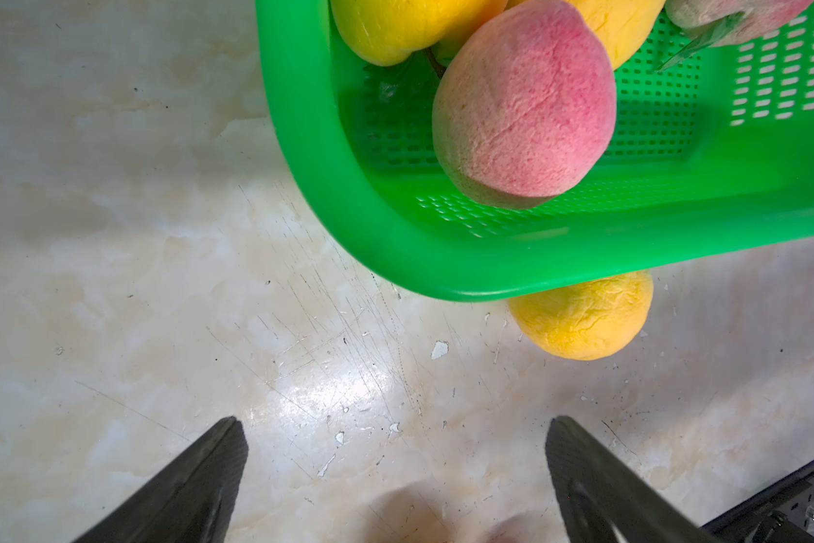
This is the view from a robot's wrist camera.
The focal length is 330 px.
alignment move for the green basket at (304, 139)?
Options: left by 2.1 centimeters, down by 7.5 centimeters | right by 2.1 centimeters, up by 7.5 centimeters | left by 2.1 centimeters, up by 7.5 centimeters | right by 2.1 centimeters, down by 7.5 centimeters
left by 2.1 centimeters, up by 7.5 centimeters

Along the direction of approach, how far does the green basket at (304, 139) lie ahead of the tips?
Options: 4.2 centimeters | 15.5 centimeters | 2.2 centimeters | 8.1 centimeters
2.2 centimeters

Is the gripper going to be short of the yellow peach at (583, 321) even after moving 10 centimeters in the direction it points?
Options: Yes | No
No

